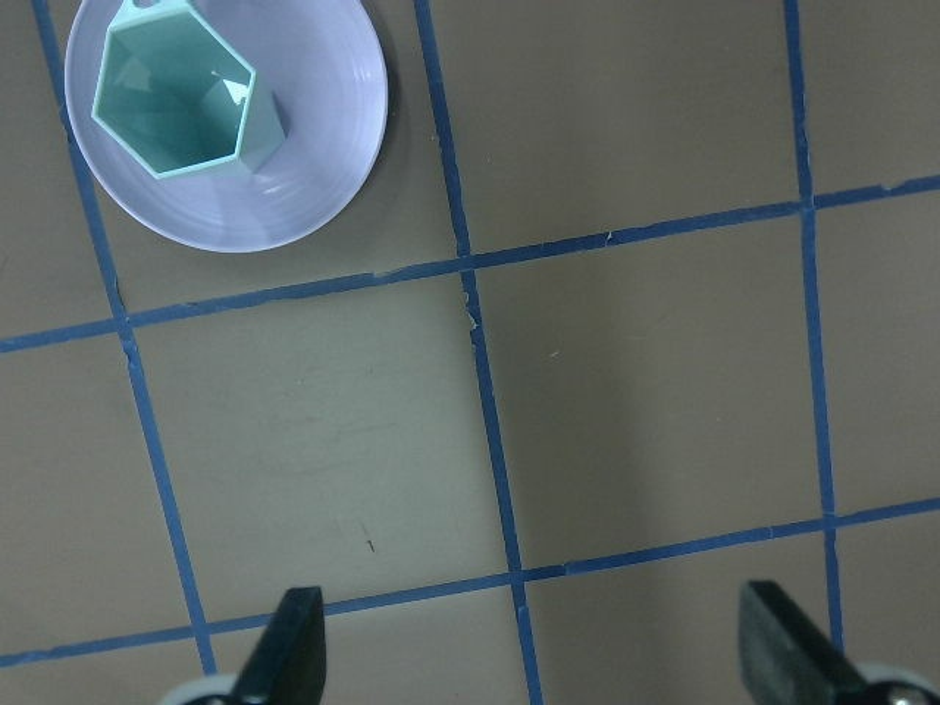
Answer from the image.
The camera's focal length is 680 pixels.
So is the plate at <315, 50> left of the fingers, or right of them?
left
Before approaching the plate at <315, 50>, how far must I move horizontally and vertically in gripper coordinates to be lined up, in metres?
0.118 to the left and 0.222 up
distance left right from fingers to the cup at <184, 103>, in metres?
0.200 to the left
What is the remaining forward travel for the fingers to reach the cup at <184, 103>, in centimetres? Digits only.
29.7
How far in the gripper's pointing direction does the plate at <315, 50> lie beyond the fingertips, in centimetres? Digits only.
30.8
